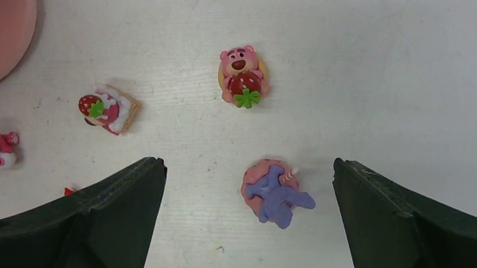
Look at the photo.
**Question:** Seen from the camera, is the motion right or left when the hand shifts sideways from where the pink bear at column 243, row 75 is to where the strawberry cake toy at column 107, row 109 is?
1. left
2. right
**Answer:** 1

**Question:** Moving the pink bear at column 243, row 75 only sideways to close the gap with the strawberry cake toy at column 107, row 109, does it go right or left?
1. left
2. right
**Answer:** 1

